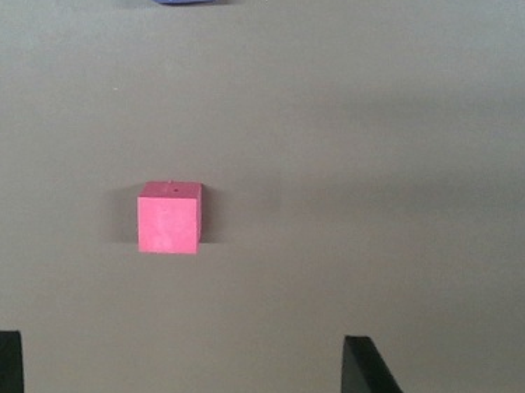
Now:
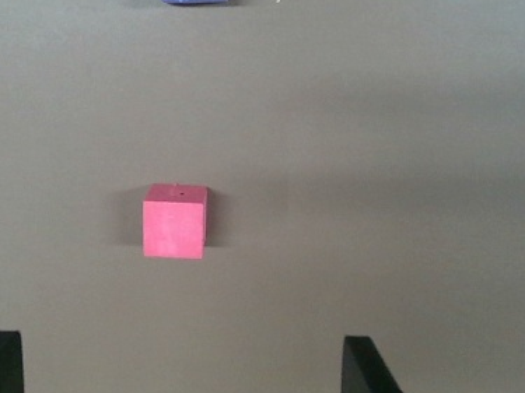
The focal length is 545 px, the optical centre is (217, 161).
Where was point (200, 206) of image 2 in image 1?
[194, 201]
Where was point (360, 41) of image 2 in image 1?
[348, 36]
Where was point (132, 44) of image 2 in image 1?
[124, 43]
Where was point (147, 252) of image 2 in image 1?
[142, 248]
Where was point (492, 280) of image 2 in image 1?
[486, 271]
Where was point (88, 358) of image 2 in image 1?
[88, 356]
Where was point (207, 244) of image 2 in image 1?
[203, 240]
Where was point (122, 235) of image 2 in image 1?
[118, 233]
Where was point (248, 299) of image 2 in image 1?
[244, 295]
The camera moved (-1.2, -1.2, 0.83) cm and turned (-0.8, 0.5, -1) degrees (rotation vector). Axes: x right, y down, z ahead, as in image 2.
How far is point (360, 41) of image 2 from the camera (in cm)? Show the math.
Same point in image 1: (348, 36)
Lens distortion: small
Corrected for the turn = (348, 36) rotated by (0.8, -0.5, 1) degrees = (346, 31)
Shift in x = 346 - 360 = -14 px
Pixels from centre = 346 - 217 = 129 px
Depth = (focal length * move right - pixels from centre * move ahead) / shift = (545 * (-1.2) - 129 * 0.83) / (-14) = (-654 - 107.07) / (-14) = -761.07 / (-14) = 54.4 cm
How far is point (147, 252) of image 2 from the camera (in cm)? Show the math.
Same point in image 1: (142, 248)
Lens distortion: small
Corrected for the turn = (142, 248) rotated by (0.8, -0.5, 1) degrees = (136, 239)
Shift in y = 239 - 252 = -13 px
Pixels from centre = 239 - 161 = 78 px
Depth = (focal length * move down - pixels from centre * move ahead) / shift = (545 * (-1.2) - 78 * 0.83) / (-13) = (-654 - 64.74) / (-13) = -718.74 / (-13) = 55.3 cm
